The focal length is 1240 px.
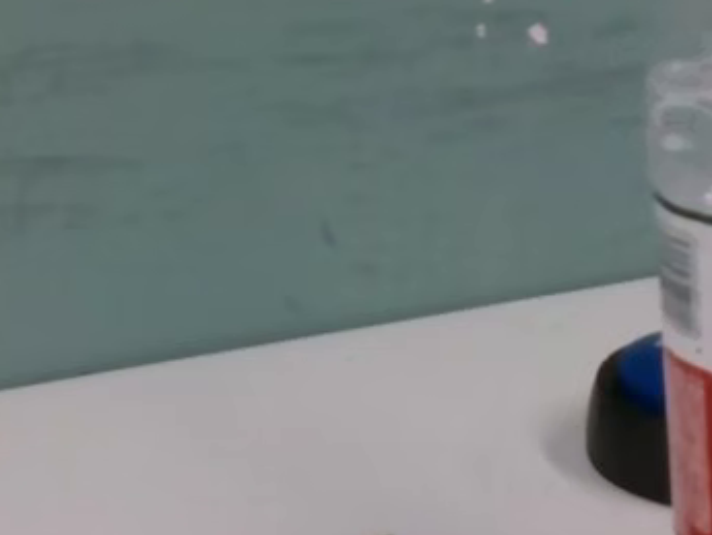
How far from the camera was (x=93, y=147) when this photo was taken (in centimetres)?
53.3

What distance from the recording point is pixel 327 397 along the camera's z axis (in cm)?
50.5

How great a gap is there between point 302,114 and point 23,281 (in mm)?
142

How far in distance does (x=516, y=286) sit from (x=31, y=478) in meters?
0.24

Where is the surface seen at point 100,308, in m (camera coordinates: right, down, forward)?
(-0.114, 0.018, 0.554)

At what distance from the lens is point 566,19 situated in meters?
0.56

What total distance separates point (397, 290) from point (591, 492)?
19.0cm

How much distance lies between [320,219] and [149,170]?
80 mm

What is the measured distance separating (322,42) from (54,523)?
0.23 metres

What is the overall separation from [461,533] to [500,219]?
8.54 inches

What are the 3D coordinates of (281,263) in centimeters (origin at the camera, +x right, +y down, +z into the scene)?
(-3.4, -0.2, 56.4)

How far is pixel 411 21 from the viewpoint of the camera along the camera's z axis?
1.784 ft

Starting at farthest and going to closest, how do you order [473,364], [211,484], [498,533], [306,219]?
[306,219] > [473,364] > [211,484] > [498,533]

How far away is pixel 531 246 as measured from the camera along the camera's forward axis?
0.59 m

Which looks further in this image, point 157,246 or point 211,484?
point 157,246

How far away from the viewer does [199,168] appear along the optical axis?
54.4cm

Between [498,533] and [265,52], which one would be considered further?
[265,52]

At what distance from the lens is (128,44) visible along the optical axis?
52.3 centimetres

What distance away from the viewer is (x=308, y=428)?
479 millimetres

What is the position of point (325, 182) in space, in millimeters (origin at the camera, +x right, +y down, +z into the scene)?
(-14, -38, 557)

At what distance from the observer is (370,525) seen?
0.41 m

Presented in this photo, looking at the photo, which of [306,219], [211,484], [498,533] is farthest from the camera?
[306,219]

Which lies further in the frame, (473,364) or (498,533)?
(473,364)
